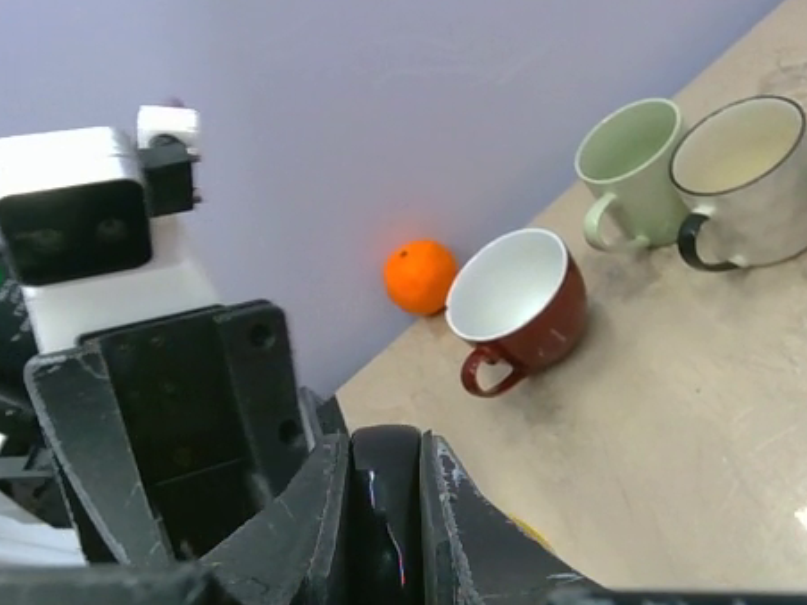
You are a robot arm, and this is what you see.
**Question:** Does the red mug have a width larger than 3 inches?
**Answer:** Yep

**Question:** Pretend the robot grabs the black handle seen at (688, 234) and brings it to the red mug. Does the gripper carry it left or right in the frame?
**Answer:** Left

